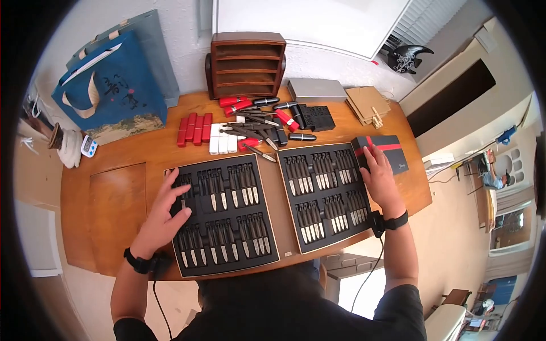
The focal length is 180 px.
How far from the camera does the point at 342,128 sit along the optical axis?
19.48 inches

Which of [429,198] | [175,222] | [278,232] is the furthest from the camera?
[429,198]

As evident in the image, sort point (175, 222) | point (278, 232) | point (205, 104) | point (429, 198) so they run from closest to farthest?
1. point (175, 222)
2. point (278, 232)
3. point (205, 104)
4. point (429, 198)

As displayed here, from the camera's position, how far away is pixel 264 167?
0.40 meters

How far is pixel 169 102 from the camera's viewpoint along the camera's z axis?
1.257 ft

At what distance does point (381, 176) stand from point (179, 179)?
470mm

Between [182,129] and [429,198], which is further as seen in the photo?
[429,198]

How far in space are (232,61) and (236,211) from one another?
13.05 inches

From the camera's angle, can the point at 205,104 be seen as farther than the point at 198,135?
Yes

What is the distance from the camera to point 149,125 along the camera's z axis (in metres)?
0.34

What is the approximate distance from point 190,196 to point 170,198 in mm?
63

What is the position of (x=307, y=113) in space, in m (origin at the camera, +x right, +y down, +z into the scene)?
(0.072, -0.172, 0.456)

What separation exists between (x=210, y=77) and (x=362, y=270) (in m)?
0.92

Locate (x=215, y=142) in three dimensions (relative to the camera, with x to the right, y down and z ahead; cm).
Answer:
(-15.4, -7.9, 38.2)

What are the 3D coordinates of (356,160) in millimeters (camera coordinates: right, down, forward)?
(210, -43, 458)

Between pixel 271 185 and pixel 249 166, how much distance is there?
0.214ft

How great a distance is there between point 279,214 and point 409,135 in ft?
2.19

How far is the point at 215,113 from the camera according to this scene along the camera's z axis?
0.42 metres

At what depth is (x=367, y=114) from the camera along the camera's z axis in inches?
20.33

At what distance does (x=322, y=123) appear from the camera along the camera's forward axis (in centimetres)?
46.5

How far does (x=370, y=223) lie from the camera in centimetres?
40.7

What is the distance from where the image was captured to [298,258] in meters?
0.37

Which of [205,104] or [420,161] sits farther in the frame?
[420,161]
